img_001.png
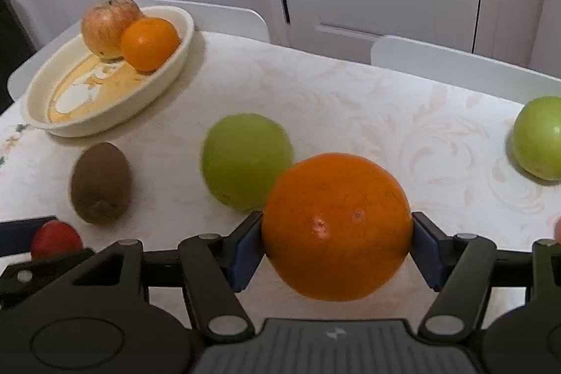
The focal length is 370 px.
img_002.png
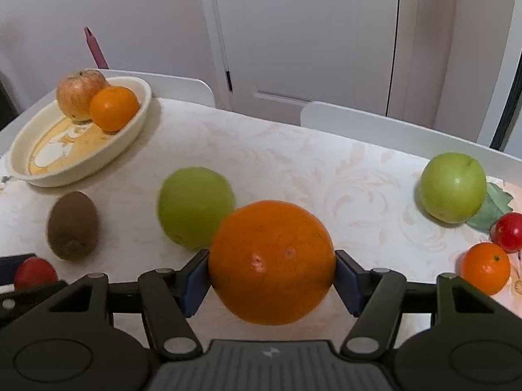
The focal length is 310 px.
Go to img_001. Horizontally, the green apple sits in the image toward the right.
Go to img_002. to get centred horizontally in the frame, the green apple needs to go left.
